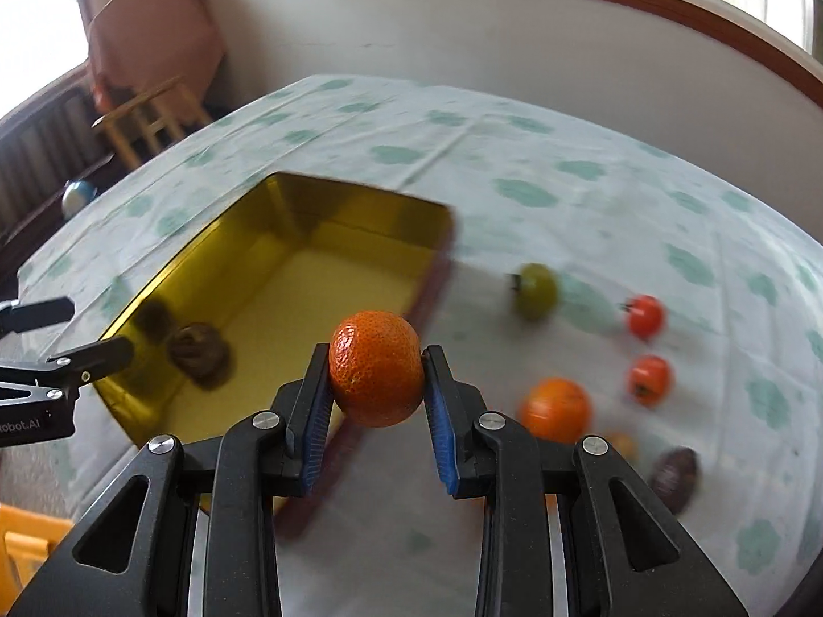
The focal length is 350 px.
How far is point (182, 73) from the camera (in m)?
1.71
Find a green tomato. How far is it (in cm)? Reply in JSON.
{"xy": [534, 284], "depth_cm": 21.4}
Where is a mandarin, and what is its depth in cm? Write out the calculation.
Position in the image: (373, 356)
Edges: (329, 369), (422, 369)
Size in pixels = 422 − 329 = 93 px
True size ≈ 2.8 cm
Distance from the camera = focal length × true size ÷ size in pixels = 350 × 2.8 ÷ 93 = 10.5 cm
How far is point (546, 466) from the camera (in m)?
0.06
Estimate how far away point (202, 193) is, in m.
0.39
